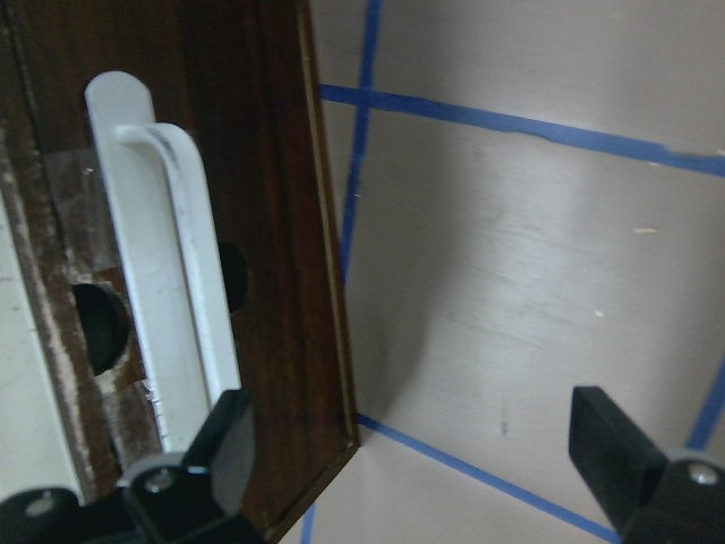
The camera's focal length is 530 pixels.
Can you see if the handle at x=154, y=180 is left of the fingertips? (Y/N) Y.
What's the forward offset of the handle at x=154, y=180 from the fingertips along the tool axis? Around 7.6 centimeters.
